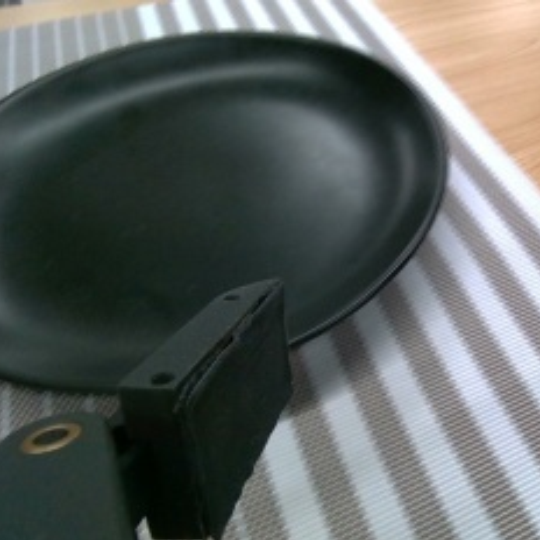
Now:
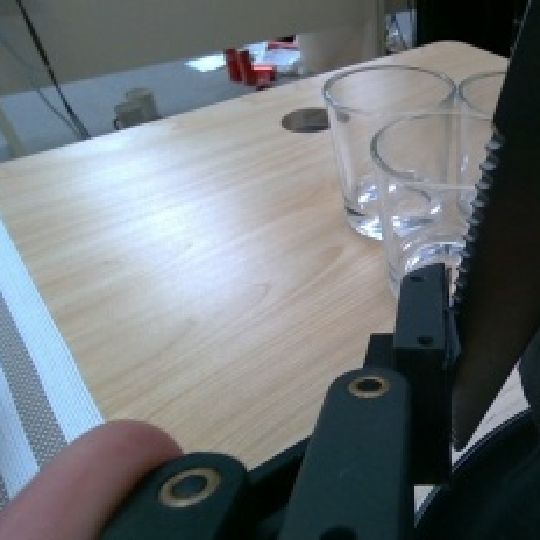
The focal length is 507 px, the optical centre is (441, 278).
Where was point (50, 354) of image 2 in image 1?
[447, 101]
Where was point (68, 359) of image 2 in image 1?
[463, 107]
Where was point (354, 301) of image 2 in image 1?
out of view
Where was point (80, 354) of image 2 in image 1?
[471, 106]
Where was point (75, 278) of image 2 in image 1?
[446, 49]
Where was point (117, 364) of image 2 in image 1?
[504, 118]
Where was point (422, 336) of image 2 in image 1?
on the gripper
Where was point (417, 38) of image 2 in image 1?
out of view
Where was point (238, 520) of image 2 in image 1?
on the gripper
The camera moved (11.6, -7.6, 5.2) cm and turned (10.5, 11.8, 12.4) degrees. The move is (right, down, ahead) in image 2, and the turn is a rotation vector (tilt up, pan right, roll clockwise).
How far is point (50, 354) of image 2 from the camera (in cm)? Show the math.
Same point in image 1: (447, 101)
Lens distortion: small
With the camera's turn undone = (447, 101) rotated by (-10.5, -11.8, -12.4) degrees = (316, 210)
Disparity in x = 316 - 50 = 266 px
Pixels from centre = 316 - 441 = -125 px
Depth = (focal length × move right - pixels from centre × move ahead) / disparity = (507 × 11.6 - (-125) × 5.2) / 266 = (5881.2 - (-650)) / 266 = 6531.2 / 266 = 24.6 cm
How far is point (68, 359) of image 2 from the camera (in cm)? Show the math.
Same point in image 1: (463, 107)
Lens distortion: small
With the camera's turn undone = (463, 107) rotated by (-10.5, -11.8, -12.4) degrees = (333, 213)
Disparity in x = 333 - 68 = 265 px
Pixels from centre = 333 - 441 = -108 px
Depth = (focal length × move right - pixels from centre × move ahead) / disparity = (507 × 11.6 - (-108) × 5.2) / 265 = (5881.2 - (-561.6)) / 265 = 6442.8 / 265 = 24.3 cm
